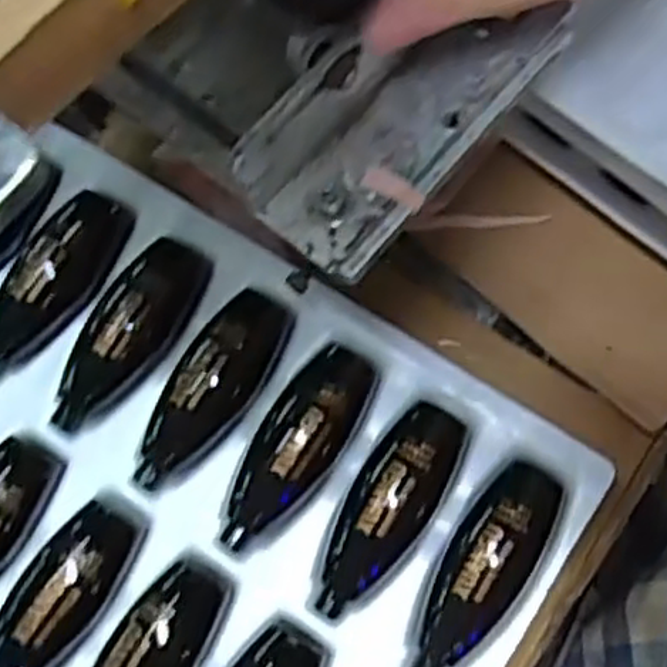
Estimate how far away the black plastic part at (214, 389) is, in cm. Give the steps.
Edge pixels: (271, 297), (142, 488)
True size ≈ 10.8 cm
Apparent size = sqrt((271 - 142)^2 + (488 - 297)^2) = 230 px
Focal length ≈ 930 px
Depth = focal length * true size / apparent size = 930 * 10.8 / 230 = 43.7 cm
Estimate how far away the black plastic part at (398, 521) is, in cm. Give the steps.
Edge pixels: (447, 411), (322, 613)
True size ≈ 10.6 cm
Apparent size = sqrt((447 - 322)^2 + (613 - 411)^2) = 238 px
Depth = focal length * true size / apparent size = 930 * 10.6 / 238 = 41.4 cm
